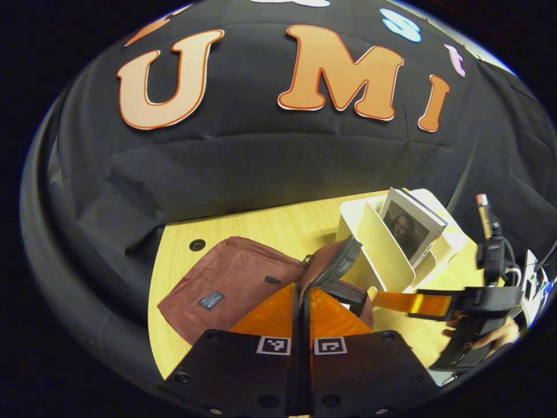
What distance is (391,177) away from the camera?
67.1 centimetres

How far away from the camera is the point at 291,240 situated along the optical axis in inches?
21.04

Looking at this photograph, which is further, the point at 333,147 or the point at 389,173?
the point at 389,173

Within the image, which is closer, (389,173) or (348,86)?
(348,86)

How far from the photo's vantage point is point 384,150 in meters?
0.54

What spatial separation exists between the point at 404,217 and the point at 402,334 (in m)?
0.31

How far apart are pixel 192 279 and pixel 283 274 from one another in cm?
19.1

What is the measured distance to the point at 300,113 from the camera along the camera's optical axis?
397 mm

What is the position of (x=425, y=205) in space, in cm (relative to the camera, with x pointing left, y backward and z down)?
(-29.2, -28.8, -1.0)

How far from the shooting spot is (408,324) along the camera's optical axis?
26.8cm

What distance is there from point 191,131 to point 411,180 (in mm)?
930

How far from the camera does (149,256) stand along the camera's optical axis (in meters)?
0.48

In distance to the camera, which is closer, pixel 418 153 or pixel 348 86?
pixel 348 86

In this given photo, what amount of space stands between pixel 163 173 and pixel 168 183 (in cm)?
3.6

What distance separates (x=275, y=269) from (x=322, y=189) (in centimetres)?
38.0

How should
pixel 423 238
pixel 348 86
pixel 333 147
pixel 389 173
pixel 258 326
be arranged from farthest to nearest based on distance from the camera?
pixel 389 173, pixel 333 147, pixel 348 86, pixel 423 238, pixel 258 326

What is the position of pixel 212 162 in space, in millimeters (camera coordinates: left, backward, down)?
(174, -452, -137)

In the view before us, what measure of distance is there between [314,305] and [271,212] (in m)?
0.54

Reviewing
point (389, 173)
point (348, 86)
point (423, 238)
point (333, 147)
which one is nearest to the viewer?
point (423, 238)

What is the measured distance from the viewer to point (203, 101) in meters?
0.33

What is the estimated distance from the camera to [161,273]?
1.377ft

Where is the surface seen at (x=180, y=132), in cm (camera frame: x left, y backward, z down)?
(23.9, -36.3, -20.7)

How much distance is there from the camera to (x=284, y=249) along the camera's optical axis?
507 millimetres
